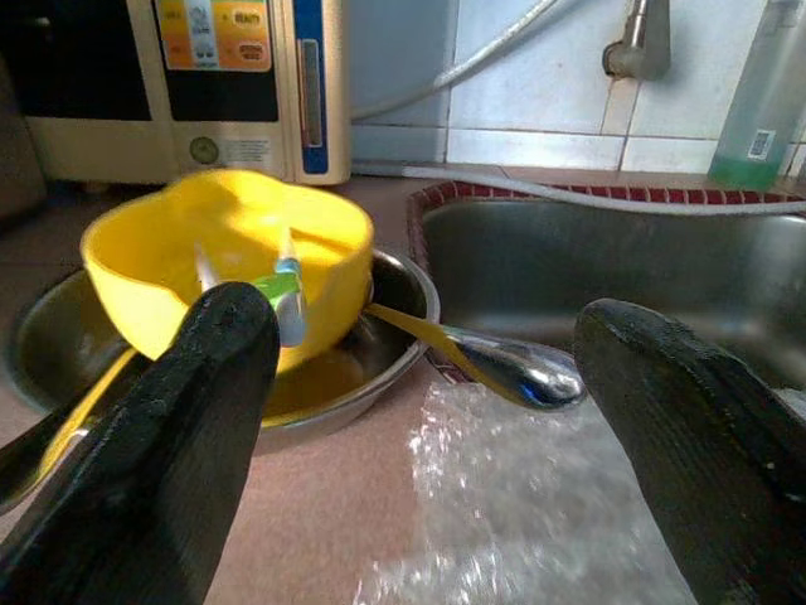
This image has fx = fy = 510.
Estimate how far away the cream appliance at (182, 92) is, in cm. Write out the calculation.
Real span ≈ 20.9 cm
Edges: (18, 92), (345, 92)
Span in pixels = 345 − 18 = 327 px
Depth = focal length × real span ÷ span in pixels = 510 × 20.9 ÷ 327 = 32.6 cm
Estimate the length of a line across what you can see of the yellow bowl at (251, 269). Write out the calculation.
Real span ≈ 10.0 cm
Edges: (82, 253), (368, 281)
Span in pixels = √((368 − 82)² + (281 − 253)²) = 287 px
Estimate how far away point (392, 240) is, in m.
0.346
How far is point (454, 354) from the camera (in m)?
0.172
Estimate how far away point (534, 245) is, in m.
0.479
